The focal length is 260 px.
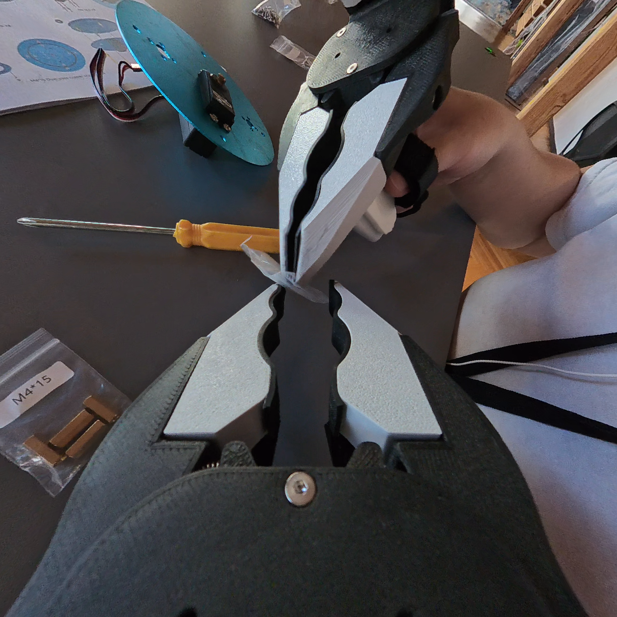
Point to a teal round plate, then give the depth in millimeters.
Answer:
(160,43), 168 millimeters

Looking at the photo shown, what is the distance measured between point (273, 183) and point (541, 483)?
26.1cm

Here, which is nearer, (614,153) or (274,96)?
(274,96)

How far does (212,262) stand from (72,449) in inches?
4.51

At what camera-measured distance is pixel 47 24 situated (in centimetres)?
21.1

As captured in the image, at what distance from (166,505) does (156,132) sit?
9.81 inches

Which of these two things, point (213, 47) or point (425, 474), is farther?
point (213, 47)

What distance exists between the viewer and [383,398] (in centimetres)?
7.2

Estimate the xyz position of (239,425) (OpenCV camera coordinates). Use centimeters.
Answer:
(-1.8, 3.0, 6.7)

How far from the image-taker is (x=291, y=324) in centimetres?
17.1

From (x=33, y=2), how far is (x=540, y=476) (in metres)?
0.497

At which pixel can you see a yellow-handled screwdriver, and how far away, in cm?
(217,234), 16.4 cm

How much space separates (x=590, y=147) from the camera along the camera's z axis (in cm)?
208.4

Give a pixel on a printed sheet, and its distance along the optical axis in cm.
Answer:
(40, 50), 19.7 cm

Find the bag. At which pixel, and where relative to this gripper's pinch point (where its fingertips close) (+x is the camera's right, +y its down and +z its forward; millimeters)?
(267, 263), offset (-21, -9, -17)

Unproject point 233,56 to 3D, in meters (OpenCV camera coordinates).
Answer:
(-0.081, -0.270, 0.278)

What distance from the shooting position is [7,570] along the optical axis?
0.307 ft

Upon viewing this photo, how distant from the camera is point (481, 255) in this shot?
235.5cm

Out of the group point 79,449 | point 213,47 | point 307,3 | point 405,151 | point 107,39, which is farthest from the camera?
point 307,3

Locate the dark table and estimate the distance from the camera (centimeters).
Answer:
(100, 300), 14.0 centimeters

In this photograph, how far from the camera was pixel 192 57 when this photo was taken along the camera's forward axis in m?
0.192

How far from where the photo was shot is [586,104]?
3.492 metres

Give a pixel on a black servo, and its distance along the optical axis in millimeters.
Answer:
(217, 96), 178 millimeters
